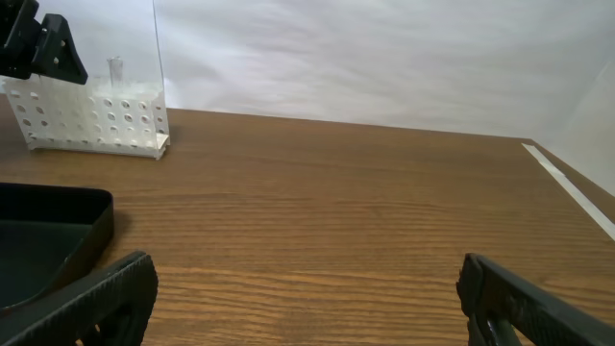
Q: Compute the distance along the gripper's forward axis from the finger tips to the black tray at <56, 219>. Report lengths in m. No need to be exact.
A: Around 0.16 m to go.
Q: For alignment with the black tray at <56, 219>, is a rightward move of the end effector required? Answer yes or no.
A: No
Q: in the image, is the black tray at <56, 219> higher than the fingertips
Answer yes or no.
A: Yes.
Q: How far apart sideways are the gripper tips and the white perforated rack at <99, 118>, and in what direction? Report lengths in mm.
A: About 297 mm left.
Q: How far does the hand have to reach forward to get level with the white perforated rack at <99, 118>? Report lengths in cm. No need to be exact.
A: I'd say 30 cm.
